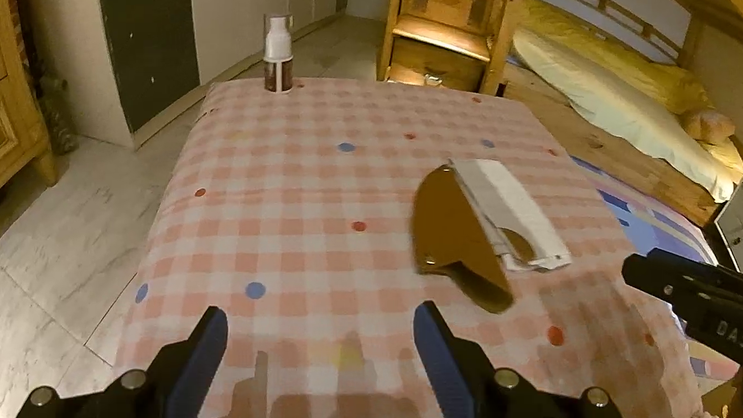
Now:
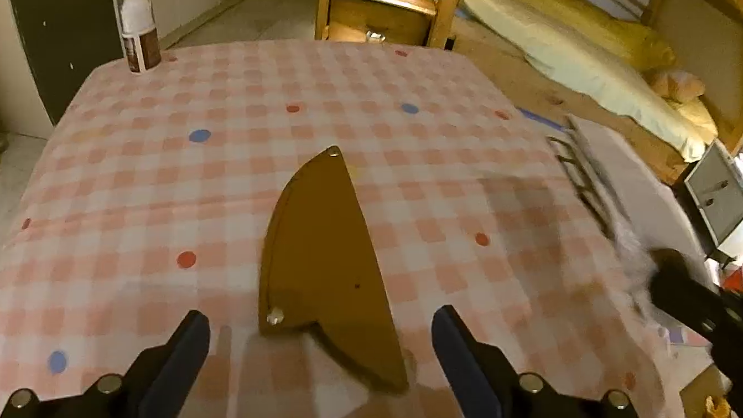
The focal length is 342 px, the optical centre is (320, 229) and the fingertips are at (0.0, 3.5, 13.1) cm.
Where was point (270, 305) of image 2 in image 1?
[425, 254]
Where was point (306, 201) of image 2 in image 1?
[434, 197]
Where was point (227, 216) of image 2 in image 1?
[380, 201]
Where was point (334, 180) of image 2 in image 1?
[450, 186]
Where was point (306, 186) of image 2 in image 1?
[432, 187]
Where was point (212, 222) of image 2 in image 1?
[370, 204]
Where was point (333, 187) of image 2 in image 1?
[449, 190]
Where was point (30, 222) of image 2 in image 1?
[205, 192]
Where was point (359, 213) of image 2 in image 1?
[471, 208]
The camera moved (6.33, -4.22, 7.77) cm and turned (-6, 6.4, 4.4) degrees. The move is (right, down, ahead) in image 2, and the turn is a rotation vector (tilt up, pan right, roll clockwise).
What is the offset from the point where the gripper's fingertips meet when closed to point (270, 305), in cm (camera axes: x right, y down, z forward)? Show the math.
In image 1: (425, 254)
Lens distortion: small
With the camera's turn undone = (425, 254) rotated by (6, -6.4, -4.4) degrees = (385, 211)
Parallax in x = 385 − 270 = 115 px
Pixels from centre = 385 − 320 = 65 px
Depth = (focal length × move right − pixels from centre × move ahead) / parallax = (342 × 6.33 − 65 × 7.77) / 115 = (2164.86 − 505.05) / 115 = 1659.81 / 115 = 14.4 cm
Right of the camera = (x − centre x) × depth / focal length = (270 − 320) × 14.4 / 342 = -2.1 cm
Down from the camera = (y − centre y) × depth / focal length = (305 − 229) × 14.4 / 342 = 3.2 cm
From the fingertips = (right, down, depth) − fingertips = (-2.1, 3.2, 14.4) − (0.0, 3.5, 13.1) = (-2.1, -0.3, 1.3) cm
Between the fingers? maybe
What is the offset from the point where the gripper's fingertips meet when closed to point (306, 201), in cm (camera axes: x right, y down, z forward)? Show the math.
In image 1: (434, 197)
Lens distortion: too large to triangulate
Depth by eye ≈ 17.6 cm
Right of the camera = (x − centre x) × depth / focal length = (306 − 320) × 17.6 / 342 = -0.7 cm
Down from the camera = (y − centre y) × depth / focal length = (201 − 229) × 17.6 / 342 = -1.4 cm
From the fingertips = (right, down, depth) − fingertips = (-0.7, -1.4, 17.6) − (0.0, 3.5, 13.1) = (-0.7, -4.9, 4.5) cm
Between the fingers? no
